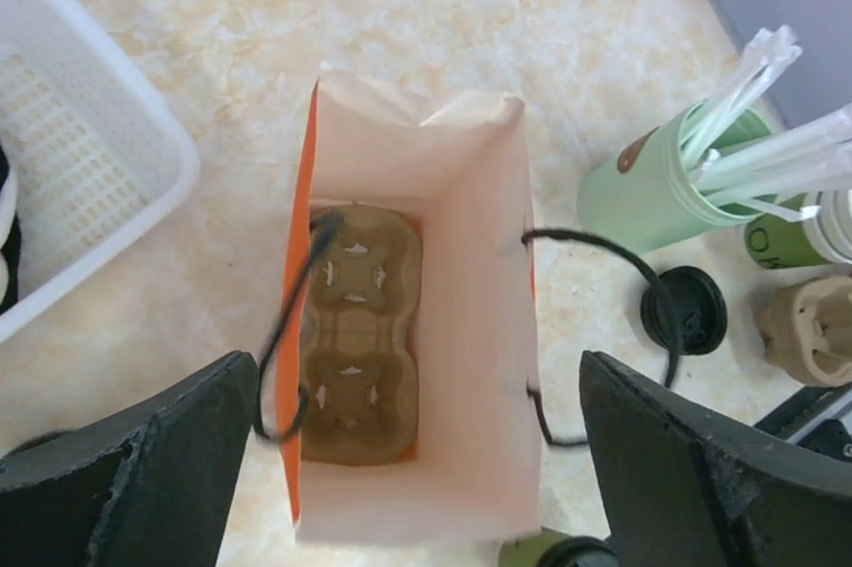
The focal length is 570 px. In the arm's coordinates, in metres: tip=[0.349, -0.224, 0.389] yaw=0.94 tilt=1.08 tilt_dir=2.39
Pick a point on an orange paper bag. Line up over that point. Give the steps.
Orange paper bag: pixel (420, 156)
Where the gripper would land: (319, 391)
Error right in the picture ≈ 0.041 m
Error up in the picture ≈ 0.134 m
Picture right, in the arm's axes = (cos(yaw), sin(yaw)) = (cos(0.94), sin(0.94)) = (0.590, 0.808)
Picture up, in the arm's axes = (-sin(yaw), cos(yaw)) = (-0.808, 0.590)
Move = error right × picture right + error up × picture up = 0.041 × (0.590, 0.808) + 0.134 × (-0.808, 0.590) = (-0.084, 0.112) m
New position = tip + move = (0.349, -0.224) + (-0.084, 0.112) = (0.265, -0.112) m
Length of the move = √((-0.084)² + 0.112²) = 0.140 m
Lined up to begin with (within 0.02 m)? 0.140 ≥ 0.02, so no
